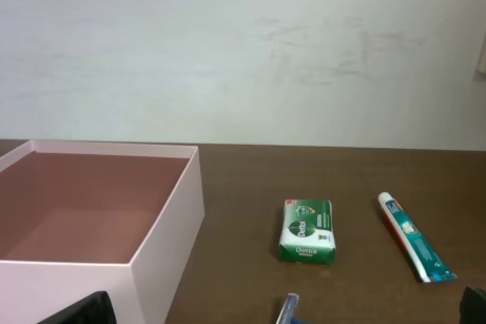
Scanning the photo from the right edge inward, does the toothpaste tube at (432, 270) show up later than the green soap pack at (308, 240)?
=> no
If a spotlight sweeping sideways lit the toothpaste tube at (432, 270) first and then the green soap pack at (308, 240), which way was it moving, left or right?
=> left
